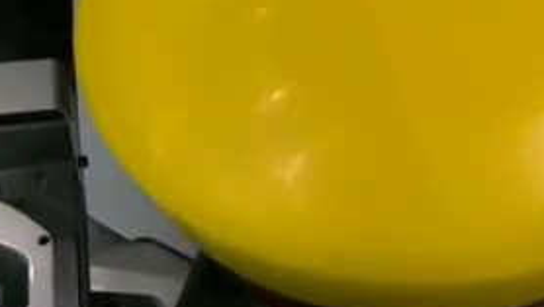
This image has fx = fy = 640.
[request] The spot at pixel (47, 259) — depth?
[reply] It's about 17 inches away.
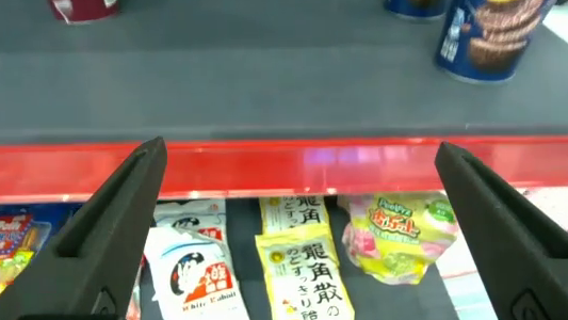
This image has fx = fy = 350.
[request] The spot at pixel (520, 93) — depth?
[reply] It's about 10 inches away.
